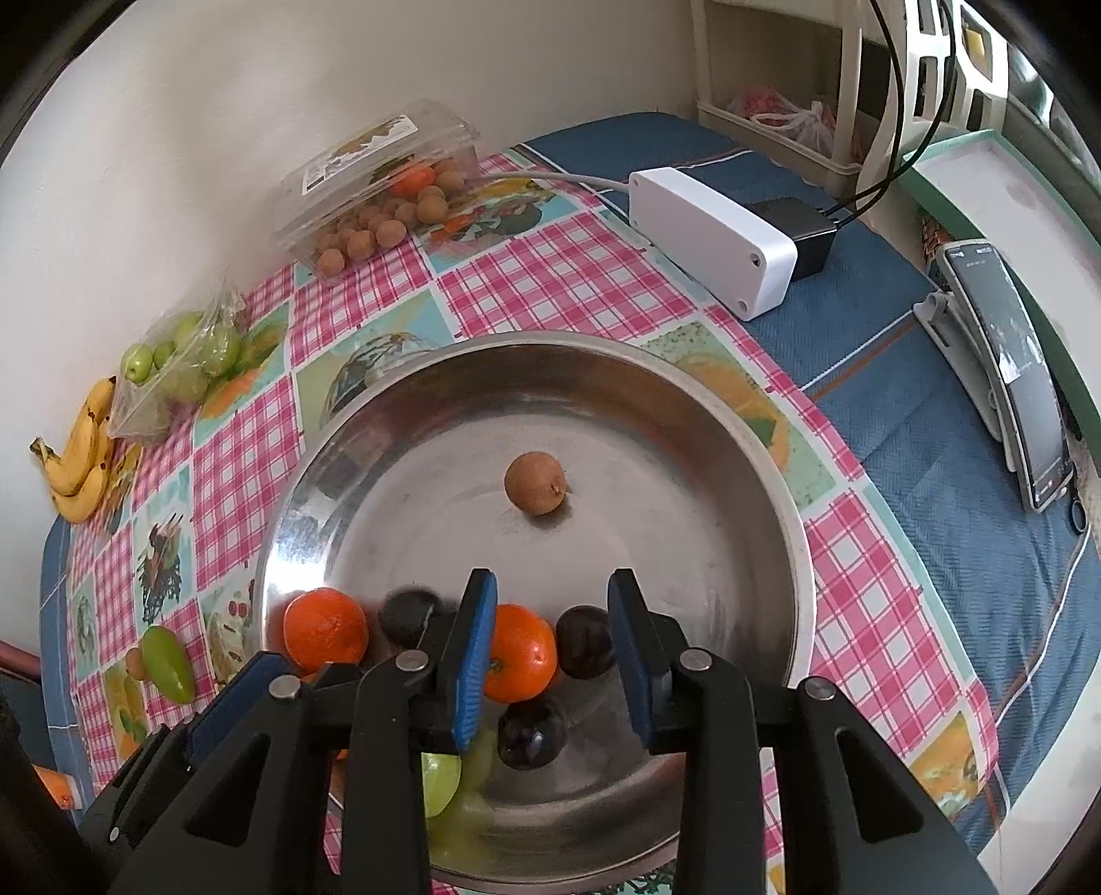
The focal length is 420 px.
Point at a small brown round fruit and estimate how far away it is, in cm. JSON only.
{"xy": [533, 480], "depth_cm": 16.5}
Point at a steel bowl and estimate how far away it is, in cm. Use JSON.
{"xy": [678, 495], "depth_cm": 16.5}
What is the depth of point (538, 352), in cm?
17.9
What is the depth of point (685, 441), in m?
0.161
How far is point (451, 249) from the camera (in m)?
0.267
